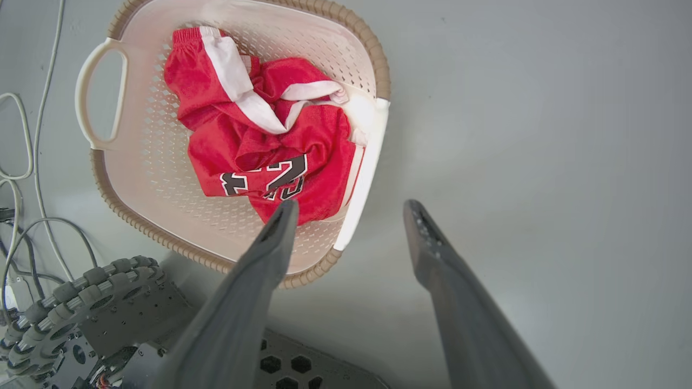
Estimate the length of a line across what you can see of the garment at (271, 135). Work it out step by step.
Physical size ≈ 22.8 cm
Edges: (180, 104), (353, 164)
Size in pixels = √((353 − 180)² + (164 − 104)²) = 183 px
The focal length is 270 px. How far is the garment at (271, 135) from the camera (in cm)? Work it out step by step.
Depth = focal length × physical size / size in pixels = 270 × 22.8 / 183 = 33.6 cm
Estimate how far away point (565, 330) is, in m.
0.29
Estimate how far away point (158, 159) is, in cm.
36.0
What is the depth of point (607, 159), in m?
0.28
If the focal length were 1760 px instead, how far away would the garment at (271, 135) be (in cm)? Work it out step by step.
Depth = focal length × physical size / size in pixels = 1760 × 22.8 / 183 = 219.3 cm
